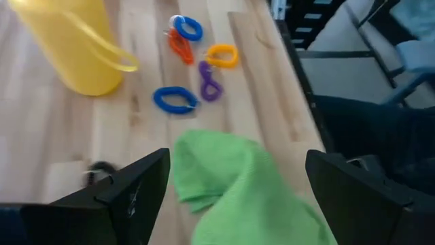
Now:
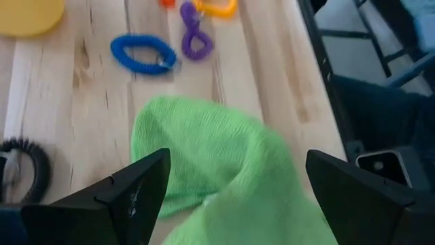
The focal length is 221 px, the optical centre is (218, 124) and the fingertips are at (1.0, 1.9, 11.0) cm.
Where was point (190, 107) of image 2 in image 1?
[208, 135]
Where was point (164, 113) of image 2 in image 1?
[192, 141]
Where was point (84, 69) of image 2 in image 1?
[136, 114]
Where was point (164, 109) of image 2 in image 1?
[192, 138]
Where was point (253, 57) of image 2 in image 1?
[252, 95]
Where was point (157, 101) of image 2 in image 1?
[187, 133]
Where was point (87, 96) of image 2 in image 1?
[140, 131]
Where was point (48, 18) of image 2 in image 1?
[113, 82]
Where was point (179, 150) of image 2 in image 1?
[203, 166]
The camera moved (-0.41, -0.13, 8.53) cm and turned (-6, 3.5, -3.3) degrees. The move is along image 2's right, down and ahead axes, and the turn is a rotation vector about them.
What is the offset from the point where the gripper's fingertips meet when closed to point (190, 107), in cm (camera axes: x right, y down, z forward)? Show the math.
Same point in image 1: (208, 135)
Lens distortion: small
With the camera's turn undone = (208, 135) rotated by (6, -3.5, 3.3) degrees = (194, 111)
Disparity in x = 194 - 190 = 4 px, too small to triangulate
Depth by eye ≈ 15.2 cm
Right of the camera = (x - centre x) × depth / focal length = (190 - 218) × 15.2 / 221 = -1.9 cm
Down from the camera = (y - centre y) × depth / focal length = (107 - 124) × 15.2 / 221 = -1.2 cm
From the fingertips = (right, down, depth) - fingertips = (-1.9, -1.2, 15.2) - (1.0, 1.9, 11.0) = (-2.9, -3.1, 4.2) cm
Is that point where the fingertips would close? no
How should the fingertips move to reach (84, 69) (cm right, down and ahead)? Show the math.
Same point in image 1: (136, 114)
Lens distortion: small
With the camera's turn undone = (136, 114) rotated by (6, -3.5, 3.3) degrees = (121, 85)
Disparity in x = 121 - 84 = 37 px
Pixels from centre = 121 - 218 = -97 px
Depth = (focal length × move right - pixels from centre × move ahead) / disparity = (221 × (-0.41) - (-97) × 8.53) / 37 = (-90.61 - (-827.41)) / 37 = 736.8 / 37 = 19.9 cm
Right of the camera = (x - centre x) × depth / focal length = (84 - 218) × 19.9 / 221 = -12.1 cm
Down from the camera = (y - centre y) × depth / focal length = (69 - 124) × 19.9 / 221 = -5.0 cm
From the fingertips = (right, down, depth) - fingertips = (-12.1, -5.0, 19.9) - (1.0, 1.9, 11.0) = (-13.1, -6.9, 8.9) cm
Is that point where the fingertips would close? no
